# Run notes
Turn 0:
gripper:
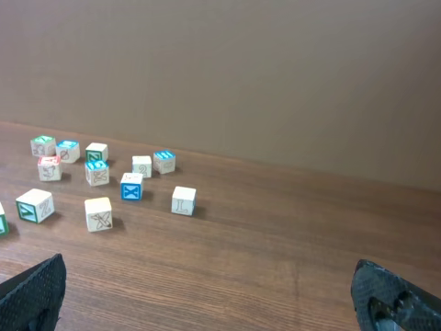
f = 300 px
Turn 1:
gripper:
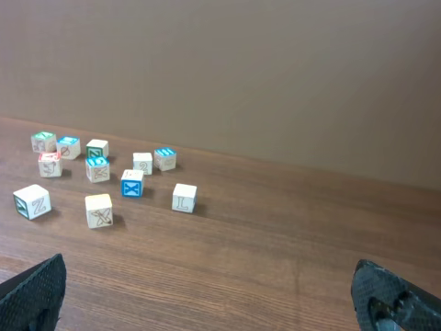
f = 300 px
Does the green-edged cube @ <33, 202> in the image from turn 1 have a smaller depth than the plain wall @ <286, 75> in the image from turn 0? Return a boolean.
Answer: True
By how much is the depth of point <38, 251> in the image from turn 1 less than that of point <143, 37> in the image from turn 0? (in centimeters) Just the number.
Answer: 23.7
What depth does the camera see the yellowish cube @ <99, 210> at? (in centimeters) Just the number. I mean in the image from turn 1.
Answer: 36.4
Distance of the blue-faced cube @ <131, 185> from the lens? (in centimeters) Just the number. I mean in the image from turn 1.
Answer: 43.9
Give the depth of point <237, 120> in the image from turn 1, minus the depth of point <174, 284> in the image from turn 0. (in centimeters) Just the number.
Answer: 29.1
